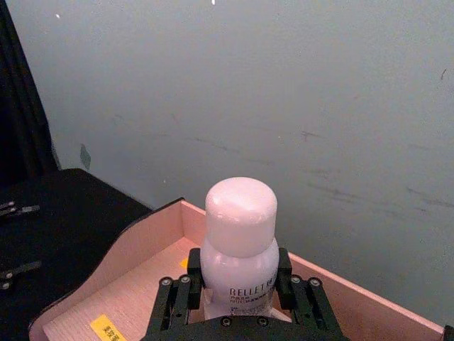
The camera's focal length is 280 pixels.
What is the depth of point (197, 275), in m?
0.144
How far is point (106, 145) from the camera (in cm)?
63.2
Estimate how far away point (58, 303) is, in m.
0.260
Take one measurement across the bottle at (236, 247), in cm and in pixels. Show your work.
True size ≈ 3.9 cm
Edges: (201, 249), (277, 246)
Size in the image = √((277 − 201)² + (249 − 246)²) = 76 px
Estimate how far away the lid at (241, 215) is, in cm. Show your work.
True size ≈ 3.8 cm
Edges: (241, 177), (241, 257)
Size in the image = 257 − 177 = 80 px
Depth = focal length × true size ÷ size in the image = 280 × 3.8 ÷ 80 = 13.3 cm
